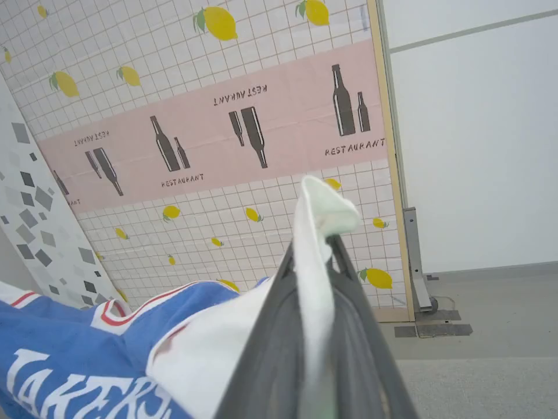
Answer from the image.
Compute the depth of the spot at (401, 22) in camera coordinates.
Roughly 0.799 m.

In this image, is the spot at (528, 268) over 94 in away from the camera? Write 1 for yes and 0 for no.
0

